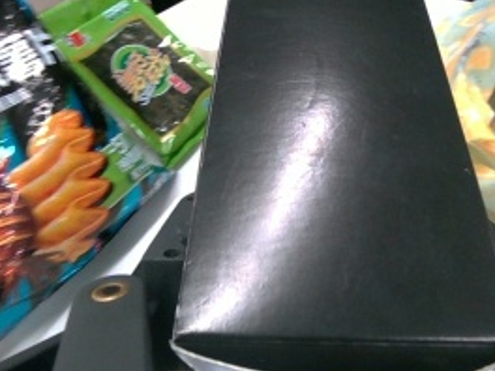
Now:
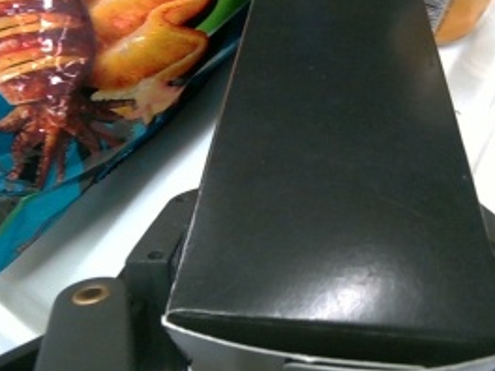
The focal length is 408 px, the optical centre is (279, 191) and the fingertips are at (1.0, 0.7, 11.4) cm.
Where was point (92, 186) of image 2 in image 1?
[40, 303]
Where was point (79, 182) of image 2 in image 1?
[30, 300]
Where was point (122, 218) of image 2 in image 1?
[60, 321]
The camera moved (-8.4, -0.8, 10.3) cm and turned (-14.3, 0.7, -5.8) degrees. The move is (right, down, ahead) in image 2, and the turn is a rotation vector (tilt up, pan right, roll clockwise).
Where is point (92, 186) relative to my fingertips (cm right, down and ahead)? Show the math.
Match in image 1: (40, 303)
Lens distortion: small
Corrected for the turn = (40, 303) rotated by (14.3, -0.7, 5.8) degrees = (35, 175)
Parallax in x = 35 − 92 = -57 px
Pixels from centre = 35 − 279 = -244 px
Depth = (focal length × move right − pixels from centre × move ahead) ÷ parallax = (408 × (-8.4) − (-244) × 10.3) ÷ (-57) = (-3427.2 − (-2513.2)) ÷ (-57) = -914 ÷ (-57) = 16.0 cm
Right of the camera = (x − centre x) × depth ÷ focal length = (92 − 279) × 16.0 ÷ 408 = -7.3 cm
Down from the camera = (y − centre y) × depth ÷ focal length = (186 − 191) × 16.0 ÷ 408 = -0.2 cm
Offset = (right, down, depth) − fingertips = (-7.3, -0.2, 16.0) − (1.0, 0.7, 11.4) = (-8.3, -0.9, 4.6) cm
Would the fingertips close on that exact spot? no
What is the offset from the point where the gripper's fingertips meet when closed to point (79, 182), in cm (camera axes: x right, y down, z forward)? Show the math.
Match in image 1: (30, 300)
Lens distortion: too large to triangulate
Estimated depth ≈ 13.4 cm
Right of the camera = (x − centre x) × depth ÷ focal length = (79 − 279) × 13.4 ÷ 408 = -6.6 cm
Down from the camera = (y − centre y) × depth ÷ focal length = (182 − 191) × 13.4 ÷ 408 = -0.3 cm
Offset = (right, down, depth) − fingertips = (-6.6, -0.3, 13.4) − (1.0, 0.7, 11.4) = (-7.6, -1.0, 2.0) cm
Would the fingertips close on that exact spot? no
